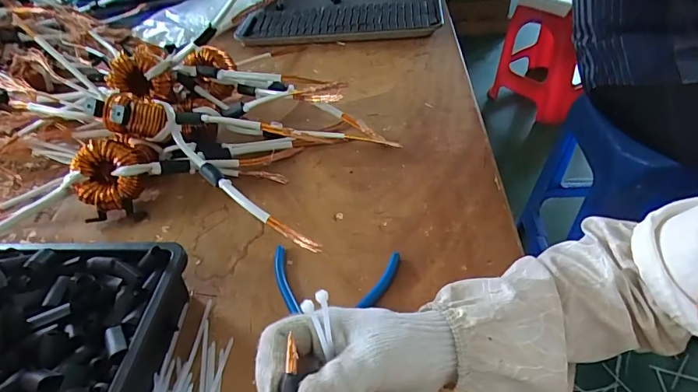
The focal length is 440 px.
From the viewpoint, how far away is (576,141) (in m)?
1.152

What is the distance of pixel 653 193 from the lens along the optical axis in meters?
0.823

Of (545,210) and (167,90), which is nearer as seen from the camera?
(167,90)

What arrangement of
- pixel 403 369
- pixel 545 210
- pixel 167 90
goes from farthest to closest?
1. pixel 545 210
2. pixel 167 90
3. pixel 403 369

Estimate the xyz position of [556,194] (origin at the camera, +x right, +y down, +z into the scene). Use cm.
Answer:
(62.9, -0.6, 132.3)

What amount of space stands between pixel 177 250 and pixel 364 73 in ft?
1.464

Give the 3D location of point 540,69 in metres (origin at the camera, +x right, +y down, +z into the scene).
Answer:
(0.926, -0.613, 2.114)

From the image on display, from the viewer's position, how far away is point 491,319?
0.986 ft

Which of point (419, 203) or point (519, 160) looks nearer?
point (419, 203)

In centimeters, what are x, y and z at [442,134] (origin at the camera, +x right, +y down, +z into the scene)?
(12.6, -8.4, 59.1)

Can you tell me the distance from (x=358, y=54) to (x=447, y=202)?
0.394 m

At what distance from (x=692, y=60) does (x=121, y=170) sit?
89.8 cm

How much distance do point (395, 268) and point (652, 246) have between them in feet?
0.705

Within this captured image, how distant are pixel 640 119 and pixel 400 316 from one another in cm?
74.6

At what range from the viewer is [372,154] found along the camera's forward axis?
1.884ft

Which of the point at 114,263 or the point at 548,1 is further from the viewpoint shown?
the point at 548,1

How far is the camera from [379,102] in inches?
26.19

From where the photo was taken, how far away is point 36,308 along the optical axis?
1.207 ft

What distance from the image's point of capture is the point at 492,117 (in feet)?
6.461

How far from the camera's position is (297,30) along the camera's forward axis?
2.703 ft

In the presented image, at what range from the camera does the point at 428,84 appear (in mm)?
675

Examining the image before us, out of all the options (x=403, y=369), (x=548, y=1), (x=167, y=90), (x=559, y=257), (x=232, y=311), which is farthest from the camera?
(x=548, y=1)

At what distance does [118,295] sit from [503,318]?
31.0 centimetres
